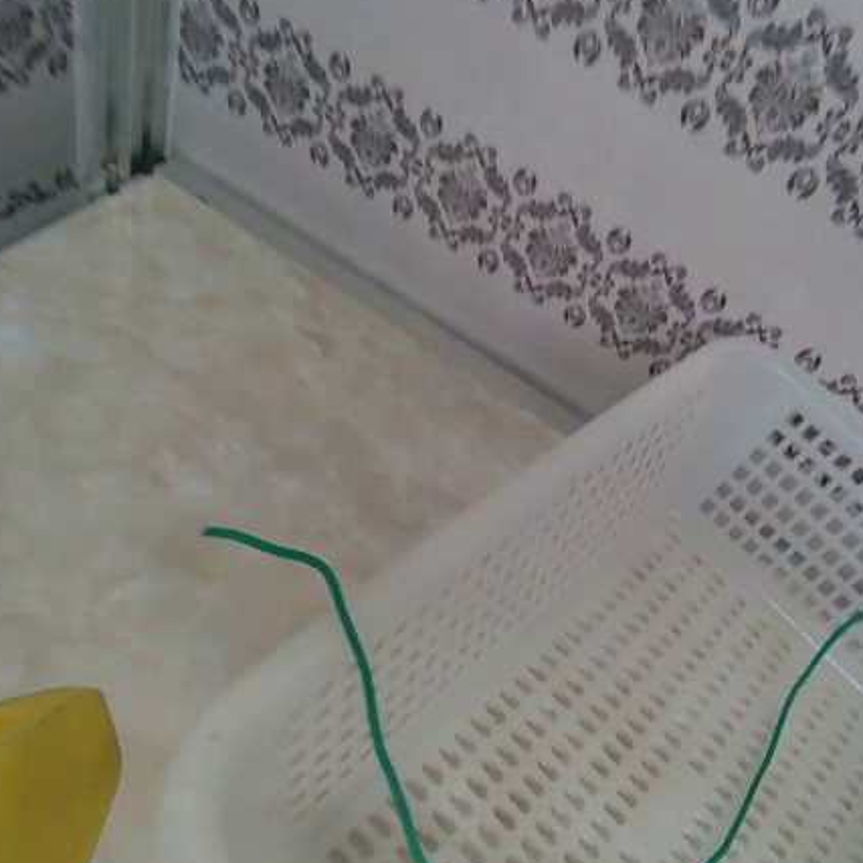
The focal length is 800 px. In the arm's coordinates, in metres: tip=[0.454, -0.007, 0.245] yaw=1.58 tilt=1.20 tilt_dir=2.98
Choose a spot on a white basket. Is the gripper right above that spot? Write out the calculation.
White basket: pixel (589, 651)
Where the gripper would land: below the image
Error right in the image ~ 0.132 m
Error up in the image ~ 0.136 m
Image right, in the arm's axes = (cos(yaw), sin(yaw)) = (cos(1.58), sin(1.58)) = (-0.009, 1.000)
Image up, in the arm's axes = (-sin(yaw), cos(yaw)) = (-1.000, -0.009)
Move = error right * image right + error up * image up = 0.132 * (-0.009, 1.000) + 0.136 * (-1.000, -0.009) = (-0.137, 0.131) m
New position = tip + move = (0.454, -0.007) + (-0.137, 0.131) = (0.317, 0.124) m
Length of the move = sqrt((-0.137)**2 + 0.131**2) = 0.190 m
Lined up (within 0.02 m)? 0.190 >= 0.02, so no
